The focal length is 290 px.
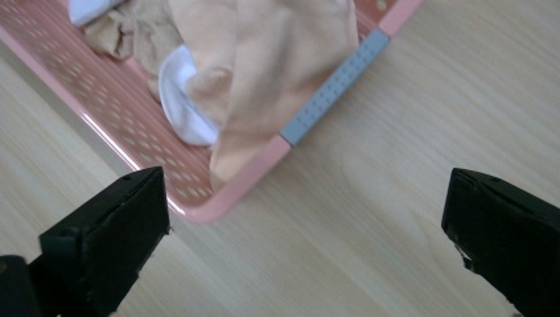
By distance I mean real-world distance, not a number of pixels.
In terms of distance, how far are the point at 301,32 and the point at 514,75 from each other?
0.183m

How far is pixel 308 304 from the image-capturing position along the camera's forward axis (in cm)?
21.5

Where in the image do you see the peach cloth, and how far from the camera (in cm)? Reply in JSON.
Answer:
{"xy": [278, 60], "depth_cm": 18.5}

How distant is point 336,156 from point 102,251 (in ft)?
0.621

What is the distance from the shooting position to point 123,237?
67 mm

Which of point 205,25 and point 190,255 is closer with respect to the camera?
point 205,25

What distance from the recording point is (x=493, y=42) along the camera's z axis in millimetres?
234

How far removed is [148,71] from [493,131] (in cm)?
27.7

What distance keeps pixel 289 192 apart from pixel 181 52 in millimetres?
137

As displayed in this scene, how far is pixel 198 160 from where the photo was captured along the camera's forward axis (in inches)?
9.14

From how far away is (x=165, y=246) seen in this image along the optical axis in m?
0.225

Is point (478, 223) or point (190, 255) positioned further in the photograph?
point (190, 255)

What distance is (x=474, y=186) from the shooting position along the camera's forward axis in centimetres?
7.5

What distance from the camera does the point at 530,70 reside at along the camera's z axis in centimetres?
23.0

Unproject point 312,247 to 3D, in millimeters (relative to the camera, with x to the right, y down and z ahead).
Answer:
(25, 69, 220)

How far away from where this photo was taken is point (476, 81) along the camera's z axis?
0.231 meters

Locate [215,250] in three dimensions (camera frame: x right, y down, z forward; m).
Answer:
(-0.049, 0.072, 0.223)

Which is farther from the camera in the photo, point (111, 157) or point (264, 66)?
point (111, 157)
